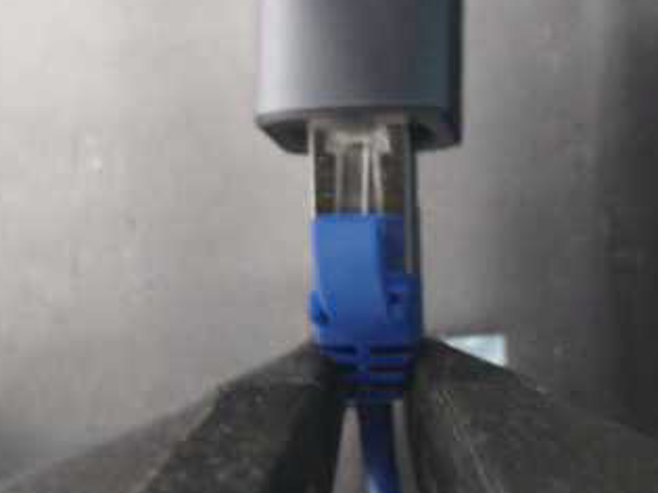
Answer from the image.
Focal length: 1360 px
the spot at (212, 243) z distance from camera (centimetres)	24.2
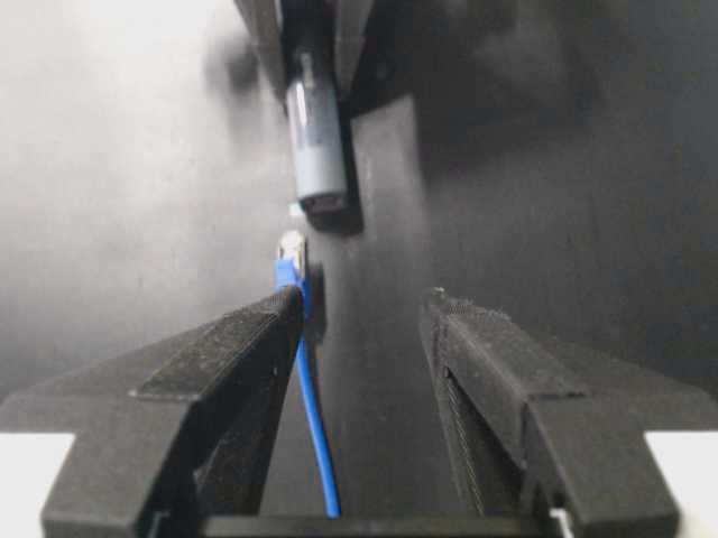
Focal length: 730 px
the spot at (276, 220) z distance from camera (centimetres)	32.1
